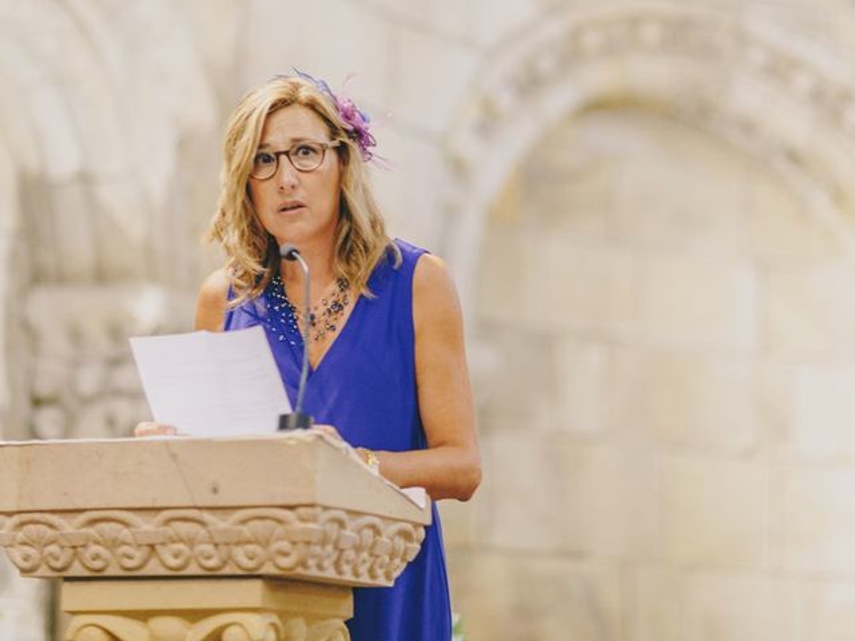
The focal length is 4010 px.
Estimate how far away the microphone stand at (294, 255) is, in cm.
409.4
